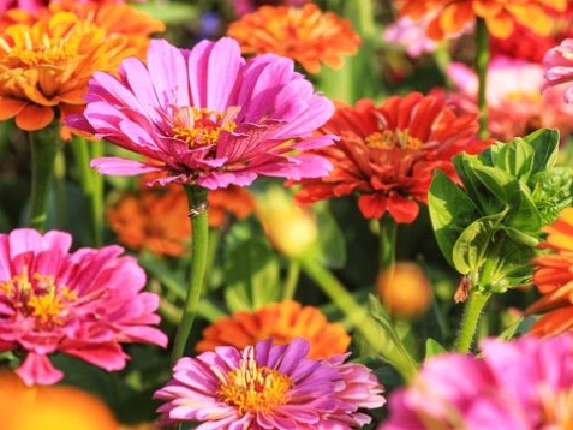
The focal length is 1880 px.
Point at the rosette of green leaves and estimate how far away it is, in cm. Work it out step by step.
Pixel: (500, 208)
Endpoints: (457, 270), (556, 131)
Size in pixels = √((556 − 457)² + (270 − 131)²) = 171 px
Real size ≈ 5.4 cm
Distance from the camera = focal length × real size / size in pixels = 1880 × 5.4 / 171 = 59.4 cm
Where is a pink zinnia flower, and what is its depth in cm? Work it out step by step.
Pixel: (207, 115)
Endpoints: (70, 118), (324, 123)
Size in pixels = √((324 − 70)² + (123 − 118)²) = 254 px
Real size ≈ 8.0 cm
Distance from the camera = focal length × real size / size in pixels = 1880 × 8.0 / 254 = 59.2 cm
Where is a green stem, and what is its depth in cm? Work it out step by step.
Pixel: (196, 266)
Endpoints: (177, 360), (203, 189)
Size in pixels = √((203 − 177)² + (360 − 189)²) = 173 px
Real size ≈ 5.5 cm
Distance from the camera = focal length × real size / size in pixels = 1880 × 5.5 / 173 = 59.8 cm
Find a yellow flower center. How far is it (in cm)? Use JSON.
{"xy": [37, 298], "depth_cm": 57.2}
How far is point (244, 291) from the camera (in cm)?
77.0
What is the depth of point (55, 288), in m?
0.580
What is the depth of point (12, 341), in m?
0.554
